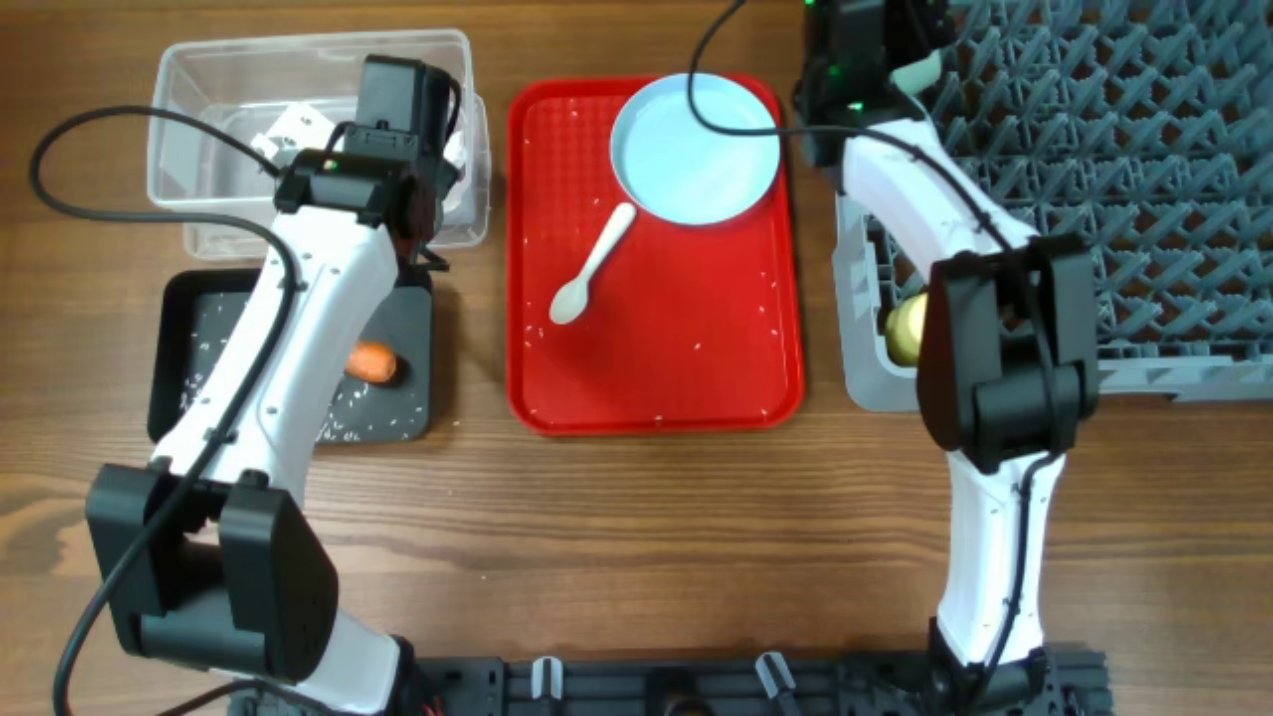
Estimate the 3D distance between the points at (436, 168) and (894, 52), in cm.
41.6
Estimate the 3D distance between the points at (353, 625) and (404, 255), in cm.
24.8
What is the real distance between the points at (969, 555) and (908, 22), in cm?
45.7
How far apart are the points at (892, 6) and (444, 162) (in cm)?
40.8
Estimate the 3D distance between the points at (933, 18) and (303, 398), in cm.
63.1
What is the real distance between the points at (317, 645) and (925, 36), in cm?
68.5
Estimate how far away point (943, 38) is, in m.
0.805
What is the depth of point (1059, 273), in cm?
53.6
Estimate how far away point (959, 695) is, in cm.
69.4
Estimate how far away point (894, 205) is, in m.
0.640
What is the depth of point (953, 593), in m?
0.679
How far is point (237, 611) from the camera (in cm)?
43.2
